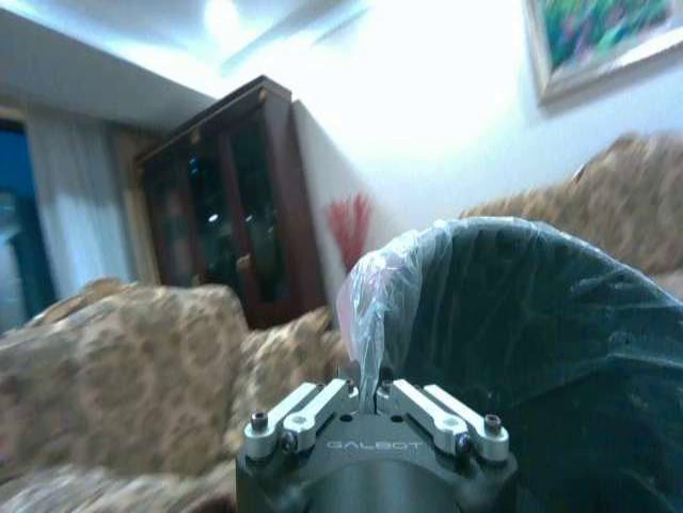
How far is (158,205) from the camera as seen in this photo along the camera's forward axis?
3186mm

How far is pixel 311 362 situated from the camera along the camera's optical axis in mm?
1308

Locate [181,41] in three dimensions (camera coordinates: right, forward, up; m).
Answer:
(-1.336, 2.788, 1.321)

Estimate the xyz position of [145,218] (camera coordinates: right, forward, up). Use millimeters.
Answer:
(-1900, 3250, 283)

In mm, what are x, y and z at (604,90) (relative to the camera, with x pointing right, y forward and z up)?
(1575, 2094, 768)

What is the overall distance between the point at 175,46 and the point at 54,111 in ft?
3.459

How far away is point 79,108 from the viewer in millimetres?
2749

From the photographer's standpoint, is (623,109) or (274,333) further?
(623,109)

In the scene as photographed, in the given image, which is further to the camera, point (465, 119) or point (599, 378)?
point (465, 119)

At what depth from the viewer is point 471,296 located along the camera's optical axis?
273 millimetres

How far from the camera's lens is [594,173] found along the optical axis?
1939 millimetres

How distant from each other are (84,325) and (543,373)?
1314 millimetres

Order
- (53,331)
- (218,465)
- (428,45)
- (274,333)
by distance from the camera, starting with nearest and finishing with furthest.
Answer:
(53,331) < (218,465) < (274,333) < (428,45)

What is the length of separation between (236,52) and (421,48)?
5.510 feet

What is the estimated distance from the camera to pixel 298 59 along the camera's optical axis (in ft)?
9.618

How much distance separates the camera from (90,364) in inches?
42.48

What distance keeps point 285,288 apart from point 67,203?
1866 millimetres

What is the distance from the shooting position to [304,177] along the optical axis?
291.9 centimetres

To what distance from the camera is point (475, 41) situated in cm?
236.0

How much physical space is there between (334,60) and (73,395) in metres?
2.438

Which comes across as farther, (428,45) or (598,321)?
(428,45)

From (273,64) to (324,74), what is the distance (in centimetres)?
52.0

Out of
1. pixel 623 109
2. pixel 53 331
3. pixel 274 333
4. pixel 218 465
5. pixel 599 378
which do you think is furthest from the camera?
pixel 623 109
